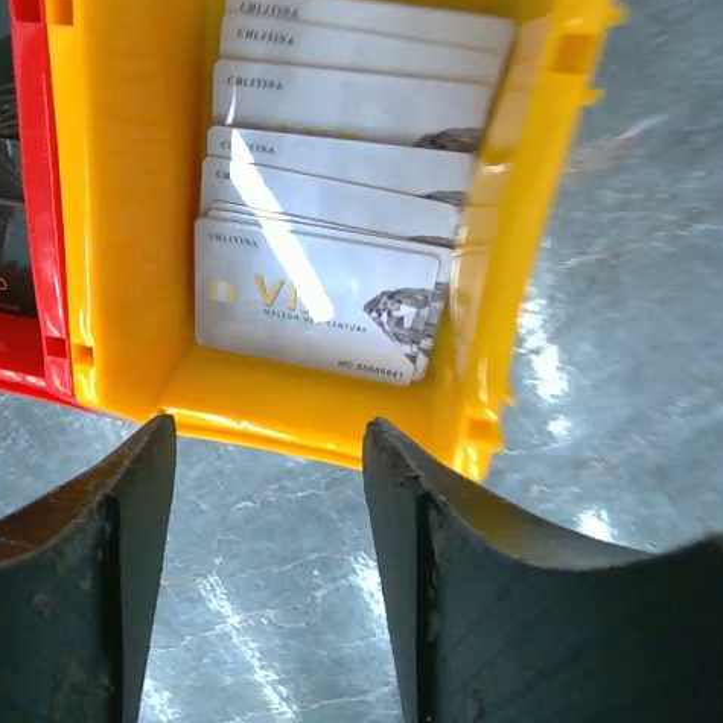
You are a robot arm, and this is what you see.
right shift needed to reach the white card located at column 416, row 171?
yes

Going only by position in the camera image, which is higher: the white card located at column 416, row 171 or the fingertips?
the white card located at column 416, row 171

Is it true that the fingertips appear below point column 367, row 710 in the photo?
no

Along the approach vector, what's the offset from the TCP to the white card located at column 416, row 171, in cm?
8.3 cm

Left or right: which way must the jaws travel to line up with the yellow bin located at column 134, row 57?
left

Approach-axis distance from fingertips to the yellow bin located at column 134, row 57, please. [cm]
8.1 cm

